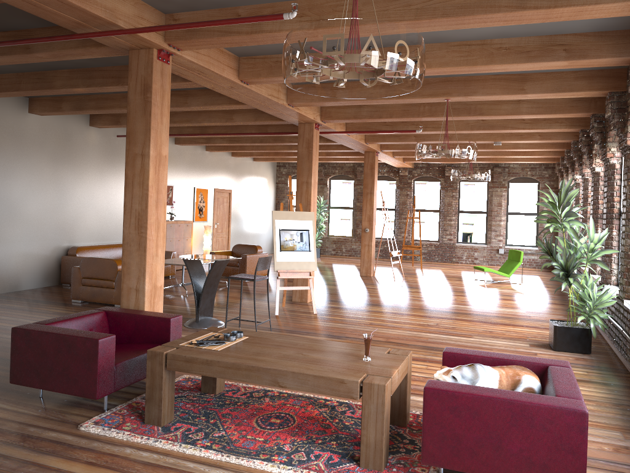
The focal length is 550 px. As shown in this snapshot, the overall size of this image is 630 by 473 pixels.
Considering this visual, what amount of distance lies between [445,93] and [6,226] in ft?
24.6

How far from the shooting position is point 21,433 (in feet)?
12.2

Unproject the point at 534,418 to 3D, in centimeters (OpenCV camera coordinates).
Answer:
(119, 112, 294)

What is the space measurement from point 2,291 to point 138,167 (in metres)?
5.67

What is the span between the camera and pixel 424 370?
557 cm

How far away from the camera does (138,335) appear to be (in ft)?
16.2

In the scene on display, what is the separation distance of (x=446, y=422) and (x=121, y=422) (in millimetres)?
2316

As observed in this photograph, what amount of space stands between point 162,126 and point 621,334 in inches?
224

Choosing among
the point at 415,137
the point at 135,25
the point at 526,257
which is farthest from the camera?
the point at 526,257

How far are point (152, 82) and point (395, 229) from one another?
13809 mm

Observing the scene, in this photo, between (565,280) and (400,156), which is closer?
(565,280)

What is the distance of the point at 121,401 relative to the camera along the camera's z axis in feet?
14.4

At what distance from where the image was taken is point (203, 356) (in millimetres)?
3784

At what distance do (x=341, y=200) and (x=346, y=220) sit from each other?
29.0 inches

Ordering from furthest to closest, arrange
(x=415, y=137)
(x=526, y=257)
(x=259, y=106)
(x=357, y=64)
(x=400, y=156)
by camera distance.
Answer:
1. (x=526, y=257)
2. (x=400, y=156)
3. (x=415, y=137)
4. (x=259, y=106)
5. (x=357, y=64)

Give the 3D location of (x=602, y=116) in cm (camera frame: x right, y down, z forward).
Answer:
(411, -135, 781)

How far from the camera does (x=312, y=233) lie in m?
8.66

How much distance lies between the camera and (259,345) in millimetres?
4144

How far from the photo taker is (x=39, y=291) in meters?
9.61

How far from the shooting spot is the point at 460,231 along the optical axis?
17575 mm

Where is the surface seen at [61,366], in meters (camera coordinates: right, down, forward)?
(-1.90, 1.16, 4.10)

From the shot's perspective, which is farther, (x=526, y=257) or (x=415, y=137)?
(x=526, y=257)

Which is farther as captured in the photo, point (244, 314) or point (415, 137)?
point (415, 137)
